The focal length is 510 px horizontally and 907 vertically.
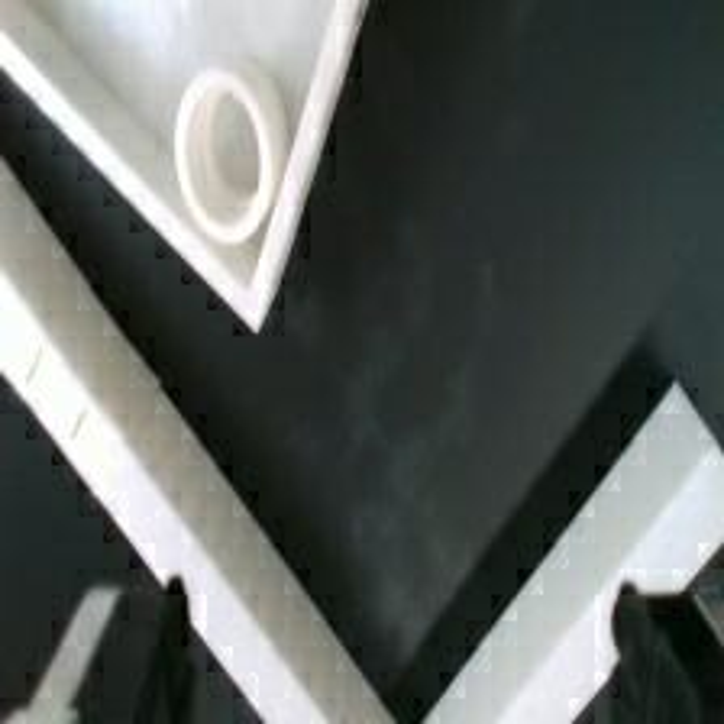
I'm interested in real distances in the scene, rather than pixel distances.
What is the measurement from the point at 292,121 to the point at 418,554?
0.12m

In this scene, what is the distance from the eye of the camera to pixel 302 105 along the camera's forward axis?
0.19 metres

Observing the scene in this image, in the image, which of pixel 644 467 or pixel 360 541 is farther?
pixel 360 541

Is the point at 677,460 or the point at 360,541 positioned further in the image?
the point at 360,541

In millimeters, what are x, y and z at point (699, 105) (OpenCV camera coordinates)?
(116, -49, 179)

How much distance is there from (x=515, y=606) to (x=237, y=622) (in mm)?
117

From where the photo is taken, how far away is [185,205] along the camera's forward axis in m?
0.18

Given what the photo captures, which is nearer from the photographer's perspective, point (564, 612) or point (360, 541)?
point (564, 612)

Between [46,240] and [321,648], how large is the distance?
0.487 ft

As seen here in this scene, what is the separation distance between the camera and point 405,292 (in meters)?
0.20

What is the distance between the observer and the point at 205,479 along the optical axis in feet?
0.71

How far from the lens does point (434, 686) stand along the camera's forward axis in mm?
238

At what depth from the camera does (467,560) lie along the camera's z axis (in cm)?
22.3

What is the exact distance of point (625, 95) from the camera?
0.590 feet

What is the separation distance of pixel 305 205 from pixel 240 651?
0.351 feet

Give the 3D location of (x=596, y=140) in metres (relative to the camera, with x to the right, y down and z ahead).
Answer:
(0.082, -0.044, 0.184)

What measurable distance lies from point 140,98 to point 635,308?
192mm

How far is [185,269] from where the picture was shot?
208mm

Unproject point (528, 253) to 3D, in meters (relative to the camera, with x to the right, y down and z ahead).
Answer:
(0.061, -0.022, 0.194)

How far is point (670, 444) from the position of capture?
0.19 meters

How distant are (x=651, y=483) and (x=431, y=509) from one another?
8.4 cm
